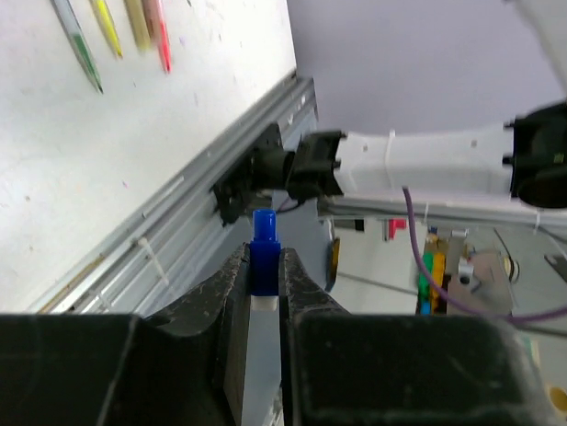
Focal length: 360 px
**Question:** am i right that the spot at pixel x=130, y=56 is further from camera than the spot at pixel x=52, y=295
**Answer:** yes

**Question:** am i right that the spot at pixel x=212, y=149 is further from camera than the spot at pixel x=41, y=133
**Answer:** yes

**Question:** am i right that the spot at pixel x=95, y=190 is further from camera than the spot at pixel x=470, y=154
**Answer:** no

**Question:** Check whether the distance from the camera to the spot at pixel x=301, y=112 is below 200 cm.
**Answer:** yes

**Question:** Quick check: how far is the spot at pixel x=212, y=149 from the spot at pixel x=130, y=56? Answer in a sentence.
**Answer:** The Euclidean distance from the spot at pixel x=212, y=149 to the spot at pixel x=130, y=56 measures 15.5 cm.

